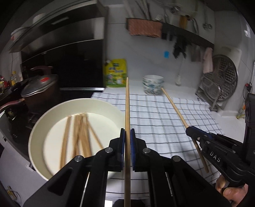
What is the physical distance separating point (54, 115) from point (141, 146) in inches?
12.71

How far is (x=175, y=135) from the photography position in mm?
307

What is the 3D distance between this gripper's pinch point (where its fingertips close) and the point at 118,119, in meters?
0.161

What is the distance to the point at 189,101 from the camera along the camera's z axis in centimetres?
45.9

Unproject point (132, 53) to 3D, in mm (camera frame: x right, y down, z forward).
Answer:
(32, -313, 506)

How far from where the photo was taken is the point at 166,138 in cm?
29.9

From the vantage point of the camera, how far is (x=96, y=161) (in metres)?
0.064

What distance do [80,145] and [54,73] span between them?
21.76 inches

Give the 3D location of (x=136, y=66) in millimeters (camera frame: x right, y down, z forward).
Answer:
(54, -245, 550)

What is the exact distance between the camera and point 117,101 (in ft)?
1.470

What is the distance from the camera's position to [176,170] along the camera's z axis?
0.052m

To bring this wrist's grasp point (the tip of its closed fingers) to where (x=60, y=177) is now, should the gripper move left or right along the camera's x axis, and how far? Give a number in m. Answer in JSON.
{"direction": "left", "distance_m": 0.046}

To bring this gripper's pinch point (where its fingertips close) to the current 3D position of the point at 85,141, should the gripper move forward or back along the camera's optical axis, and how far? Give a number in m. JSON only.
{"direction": "forward", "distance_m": 0.108}

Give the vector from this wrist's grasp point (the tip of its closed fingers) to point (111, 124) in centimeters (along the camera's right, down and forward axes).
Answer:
(-5.1, 2.2, 17.5)

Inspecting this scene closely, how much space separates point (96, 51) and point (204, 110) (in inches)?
27.04

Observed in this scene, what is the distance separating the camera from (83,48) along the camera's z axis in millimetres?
415

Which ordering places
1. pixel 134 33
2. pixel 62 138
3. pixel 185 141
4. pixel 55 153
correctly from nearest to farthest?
pixel 55 153, pixel 62 138, pixel 185 141, pixel 134 33

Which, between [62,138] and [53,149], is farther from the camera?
[62,138]

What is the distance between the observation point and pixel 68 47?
400mm

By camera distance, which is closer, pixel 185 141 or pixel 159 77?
pixel 185 141

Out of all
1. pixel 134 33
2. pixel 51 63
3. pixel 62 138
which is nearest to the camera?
pixel 62 138

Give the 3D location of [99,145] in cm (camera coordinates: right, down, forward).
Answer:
(-7.6, 10.4, 23.9)

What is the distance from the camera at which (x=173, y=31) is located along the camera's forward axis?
0.356m

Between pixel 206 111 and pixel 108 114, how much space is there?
1.766ft

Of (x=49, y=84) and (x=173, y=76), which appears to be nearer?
(x=49, y=84)

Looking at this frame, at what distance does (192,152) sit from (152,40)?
1.884ft

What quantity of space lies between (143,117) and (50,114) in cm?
34.7
